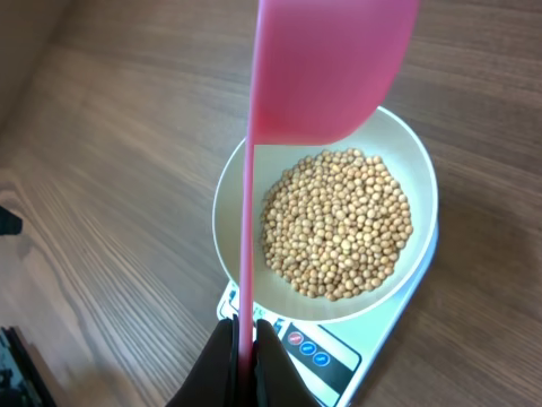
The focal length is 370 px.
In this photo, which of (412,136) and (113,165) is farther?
(113,165)

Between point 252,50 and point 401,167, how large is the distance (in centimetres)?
28.0

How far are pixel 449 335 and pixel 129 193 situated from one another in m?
0.420

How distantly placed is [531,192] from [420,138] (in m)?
0.096

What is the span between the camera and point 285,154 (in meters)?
0.332

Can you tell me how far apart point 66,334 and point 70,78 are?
1.539ft

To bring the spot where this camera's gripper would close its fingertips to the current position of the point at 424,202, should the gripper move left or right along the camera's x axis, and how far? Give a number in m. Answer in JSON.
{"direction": "right", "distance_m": 0.113}

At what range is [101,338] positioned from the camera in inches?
18.30

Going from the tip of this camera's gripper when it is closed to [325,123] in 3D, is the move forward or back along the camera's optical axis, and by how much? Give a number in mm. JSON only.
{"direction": "forward", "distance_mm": 23}

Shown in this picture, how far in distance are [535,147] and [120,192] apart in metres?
0.481

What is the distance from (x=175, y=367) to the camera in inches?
15.77

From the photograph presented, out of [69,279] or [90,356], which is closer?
[90,356]

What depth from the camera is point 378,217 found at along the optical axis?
292 mm

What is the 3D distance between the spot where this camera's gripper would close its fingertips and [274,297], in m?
0.193

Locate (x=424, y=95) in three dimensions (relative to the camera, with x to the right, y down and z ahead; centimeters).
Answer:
(14.4, -10.2, 35.5)

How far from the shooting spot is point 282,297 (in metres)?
0.288

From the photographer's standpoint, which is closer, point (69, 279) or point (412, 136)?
point (412, 136)

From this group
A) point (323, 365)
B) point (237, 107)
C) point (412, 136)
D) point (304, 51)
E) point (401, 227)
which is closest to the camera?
point (304, 51)

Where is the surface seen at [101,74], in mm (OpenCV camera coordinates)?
(-302, -230, 627)

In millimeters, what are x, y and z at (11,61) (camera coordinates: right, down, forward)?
(-539, -295, 719)

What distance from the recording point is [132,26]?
61.9 cm

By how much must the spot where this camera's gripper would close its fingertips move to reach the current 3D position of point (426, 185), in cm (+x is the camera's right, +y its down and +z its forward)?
(10.8, -4.6, 15.1)

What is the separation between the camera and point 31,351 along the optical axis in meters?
0.524

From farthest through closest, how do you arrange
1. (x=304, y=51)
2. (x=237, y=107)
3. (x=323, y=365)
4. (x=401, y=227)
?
1. (x=237, y=107)
2. (x=323, y=365)
3. (x=401, y=227)
4. (x=304, y=51)

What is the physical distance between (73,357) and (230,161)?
0.380 meters

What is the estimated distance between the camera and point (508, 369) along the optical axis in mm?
274

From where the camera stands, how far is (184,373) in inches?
15.50
